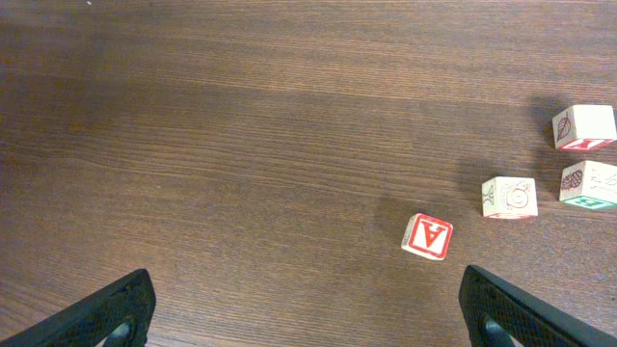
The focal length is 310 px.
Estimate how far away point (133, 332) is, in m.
0.085
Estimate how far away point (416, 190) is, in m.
0.297
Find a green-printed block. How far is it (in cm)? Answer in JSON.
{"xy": [583, 201], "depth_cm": 26.3}
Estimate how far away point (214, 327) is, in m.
0.283
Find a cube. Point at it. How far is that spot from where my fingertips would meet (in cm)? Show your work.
Where the fingertips would meet: at (305, 285), depth ≈ 9.5 cm
Cube: at (508, 192), depth ≈ 25.7 cm
Ahead = object depth - fingertip depth = 25.7 - 9.5 = 16.2 cm
Right of the fingertips ≈ 16.7 cm
Down from the fingertips ≈ -1.9 cm
Distance = √(ahead² + right² + down²) = √(16.2² + 16.7² + (-1.9)²) = 23.3 cm
